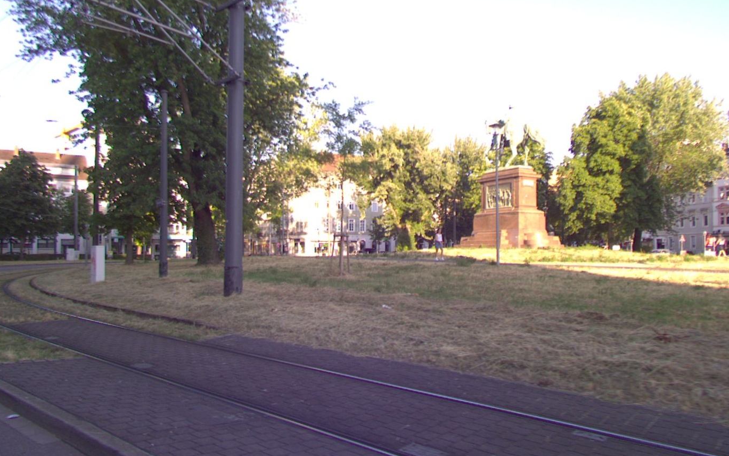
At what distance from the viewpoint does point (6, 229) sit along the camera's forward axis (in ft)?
185

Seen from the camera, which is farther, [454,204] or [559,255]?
[454,204]

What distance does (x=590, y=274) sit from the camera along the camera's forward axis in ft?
56.8

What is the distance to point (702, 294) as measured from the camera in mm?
10805

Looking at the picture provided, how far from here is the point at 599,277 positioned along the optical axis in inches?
634

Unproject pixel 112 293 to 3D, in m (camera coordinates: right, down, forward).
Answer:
(-7.07, 1.78, 15.12)

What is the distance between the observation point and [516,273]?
18683 millimetres

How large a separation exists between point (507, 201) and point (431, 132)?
40872 mm

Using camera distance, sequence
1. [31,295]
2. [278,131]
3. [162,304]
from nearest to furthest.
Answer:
[162,304] < [31,295] < [278,131]

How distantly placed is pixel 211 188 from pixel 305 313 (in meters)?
17.7

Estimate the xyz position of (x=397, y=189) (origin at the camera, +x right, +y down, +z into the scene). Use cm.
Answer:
(432, -475, 6859)

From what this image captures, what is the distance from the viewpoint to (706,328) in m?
7.52

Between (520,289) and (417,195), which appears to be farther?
(417,195)

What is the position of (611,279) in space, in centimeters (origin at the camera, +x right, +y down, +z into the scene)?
(724, 147, 1532)

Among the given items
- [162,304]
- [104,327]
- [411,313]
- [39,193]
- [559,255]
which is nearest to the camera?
[411,313]

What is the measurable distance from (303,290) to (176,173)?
14.2m

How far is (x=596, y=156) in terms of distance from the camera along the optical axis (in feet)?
162

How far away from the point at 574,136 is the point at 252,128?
1398 inches

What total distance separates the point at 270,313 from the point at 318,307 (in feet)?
3.04

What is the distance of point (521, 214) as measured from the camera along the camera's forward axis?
3697 centimetres

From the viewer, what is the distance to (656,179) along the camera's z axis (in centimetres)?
4915

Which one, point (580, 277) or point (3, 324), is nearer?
point (3, 324)

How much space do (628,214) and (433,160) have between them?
25.4 metres
